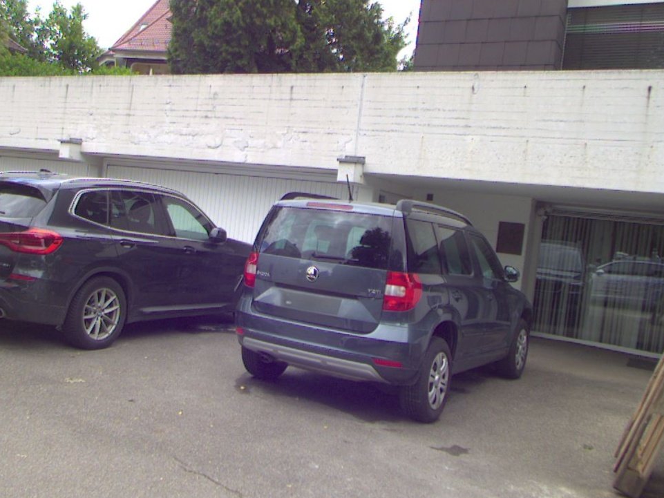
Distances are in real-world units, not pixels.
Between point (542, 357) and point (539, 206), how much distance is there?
8.72ft

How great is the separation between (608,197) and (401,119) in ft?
9.06

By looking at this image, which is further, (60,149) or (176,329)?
(60,149)

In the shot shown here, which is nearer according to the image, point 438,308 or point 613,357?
point 438,308

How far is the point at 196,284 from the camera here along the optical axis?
7.76 meters

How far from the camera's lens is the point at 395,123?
9.24 meters

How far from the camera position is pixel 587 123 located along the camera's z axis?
8.29 meters

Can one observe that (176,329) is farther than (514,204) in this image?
No

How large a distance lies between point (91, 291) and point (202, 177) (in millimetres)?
5201

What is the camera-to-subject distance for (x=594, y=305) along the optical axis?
11021mm

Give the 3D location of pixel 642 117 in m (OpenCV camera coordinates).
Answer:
(3.43, -1.41, 8.05)

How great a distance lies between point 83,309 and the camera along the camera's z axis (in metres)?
6.17

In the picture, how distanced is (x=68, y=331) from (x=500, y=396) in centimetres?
417

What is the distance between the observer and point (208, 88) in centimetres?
1052

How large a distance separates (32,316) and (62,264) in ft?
1.69

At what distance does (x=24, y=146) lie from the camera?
12307mm

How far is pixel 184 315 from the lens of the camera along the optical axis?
7683 mm

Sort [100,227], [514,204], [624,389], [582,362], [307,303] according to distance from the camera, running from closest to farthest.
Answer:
[307,303] < [100,227] < [624,389] < [582,362] < [514,204]

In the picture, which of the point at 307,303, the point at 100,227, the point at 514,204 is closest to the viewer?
the point at 307,303

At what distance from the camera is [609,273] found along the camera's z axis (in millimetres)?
10962

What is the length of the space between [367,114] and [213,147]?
8.44 ft

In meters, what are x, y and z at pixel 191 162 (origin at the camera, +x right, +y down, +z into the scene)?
(-2.33, -1.37, 11.05)

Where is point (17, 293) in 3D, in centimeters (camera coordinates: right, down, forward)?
(-281, 38, 581)
